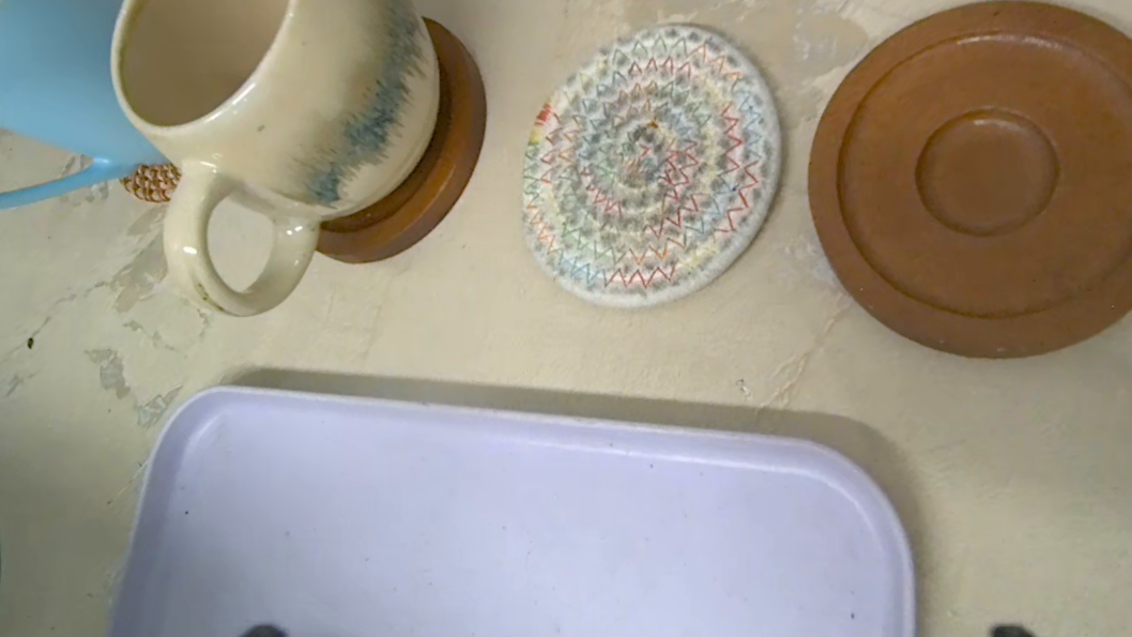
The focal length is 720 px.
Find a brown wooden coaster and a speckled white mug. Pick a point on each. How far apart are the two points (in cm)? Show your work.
Brown wooden coaster: at (1007, 161), depth ≈ 22.9 cm
Speckled white mug: at (273, 49), depth ≈ 22.9 cm
Difference across the image ≈ 23.5 cm
Depth difference = 22.9 - 22.9 = 0.0 cm
Total distance = √(difference across the image² + depth difference²) = √(23.5² + 0.0²) = 23.5 cm
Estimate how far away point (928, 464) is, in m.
0.221
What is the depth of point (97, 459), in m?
0.347
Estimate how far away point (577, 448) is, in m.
0.261
